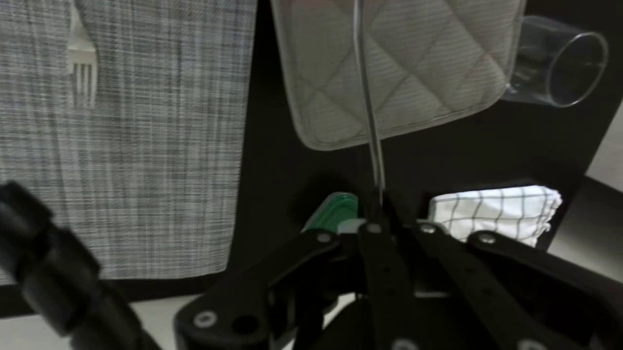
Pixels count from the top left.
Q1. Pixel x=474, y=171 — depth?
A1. approximately 50.8 centimeters

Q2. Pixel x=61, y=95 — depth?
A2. approximately 31.5 centimeters

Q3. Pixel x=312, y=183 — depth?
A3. approximately 43.5 centimeters

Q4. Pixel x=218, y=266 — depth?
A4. approximately 43.9 centimeters

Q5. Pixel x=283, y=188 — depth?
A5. approximately 42.6 centimeters

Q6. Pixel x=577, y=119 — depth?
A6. approximately 52.1 centimeters

